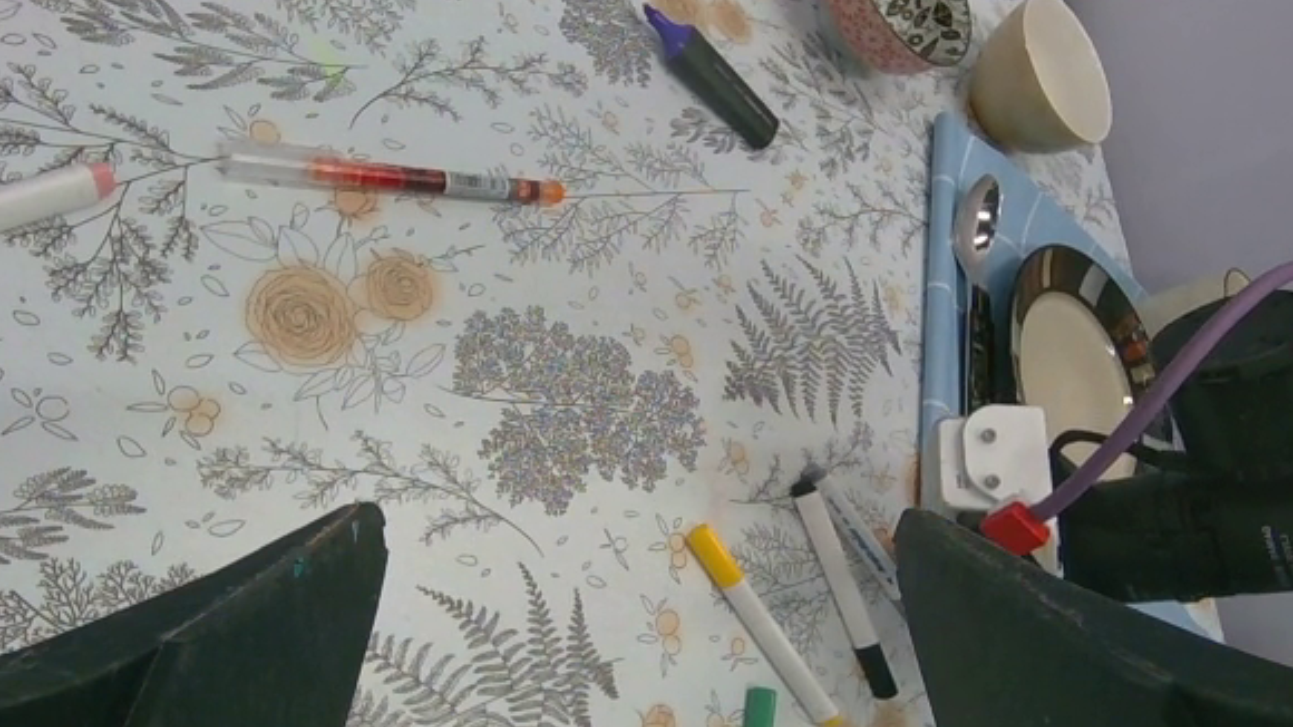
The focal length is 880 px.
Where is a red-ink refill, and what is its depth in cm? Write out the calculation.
Location: (386, 175)
Opposite edges: (218, 160), (565, 191)
Size in the image = √((565 − 218)² + (191 − 160)²) = 348 px
Real size ≈ 14.2 cm
Distance = focal length × real size ÷ size in the image = 880 × 14.2 ÷ 348 = 35.9 cm
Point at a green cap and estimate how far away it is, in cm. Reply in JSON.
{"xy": [759, 716], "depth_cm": 39.8}
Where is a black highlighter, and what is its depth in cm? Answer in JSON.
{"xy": [710, 72], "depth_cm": 46.3}
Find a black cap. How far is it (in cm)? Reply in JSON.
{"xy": [875, 670], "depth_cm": 44.9}
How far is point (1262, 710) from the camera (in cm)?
6.6
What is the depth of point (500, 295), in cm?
37.2
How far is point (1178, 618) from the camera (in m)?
0.68
